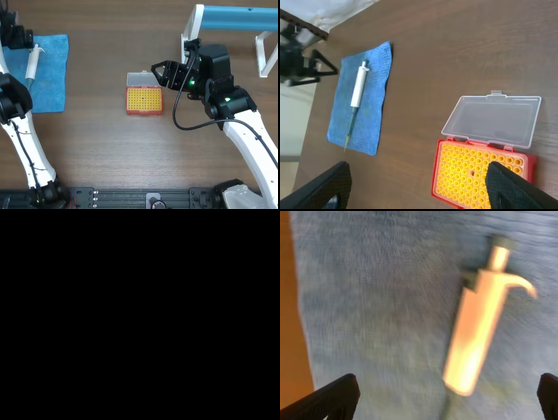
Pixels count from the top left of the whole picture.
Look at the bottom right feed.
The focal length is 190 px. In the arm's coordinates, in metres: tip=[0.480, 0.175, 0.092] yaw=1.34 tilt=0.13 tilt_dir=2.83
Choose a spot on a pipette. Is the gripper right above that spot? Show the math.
Pipette: at (479, 336)
Spot straight below the gripper: (449, 321)
Gap right in the picture ≈ 0.027 m
Gap up in the picture ≈ -0.006 m
Picture right, in the arm's axes = (cos(yaw), sin(yaw)) = (cos(1.34), sin(1.34)) = (0.229, 0.973)
Picture up, in the arm's axes = (-sin(yaw), cos(yaw)) = (-0.973, 0.229)
Move = gap right × picture right + gap up × picture up = 0.027 × (0.229, 0.973) + (-0.006) × (-0.973, 0.229) = (0.012, 0.025) m
Goal = tip + move = (0.480, 0.175) + (0.012, 0.025) = (0.492, 0.200) m
Length of the move = √(0.012² + 0.025²) = 0.028 m
Lined up (within 0.02 m)? 0.028 ≥ 0.02, so no
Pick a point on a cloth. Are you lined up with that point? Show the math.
Cloth: at (378, 298)
Spot straight below the gripper: (449, 321)
Gap right in the picture ≈ -0.067 m
Gap up in the picture ≈ 0.023 m
Picture right, in the arm's axes = (cos(yaw), sin(yaw)) = (cos(1.34), sin(1.34)) = (0.229, 0.973)
Picture up, in the arm's axes = (-sin(yaw), cos(yaw)) = (-0.973, 0.229)
Move = gap right × picture right + gap up × picture up = -0.067 × (0.229, 0.973) + 0.023 × (-0.973, 0.229) = (-0.038, -0.060) m
Goal = tip + move = (0.480, 0.175) + (-0.038, -0.060) = (0.442, 0.115) m
Length of the move = √((-0.038)² + (-0.060)²) = 0.071 m
Lined up (within 0.02 m)? 0.071 ≥ 0.02, so no
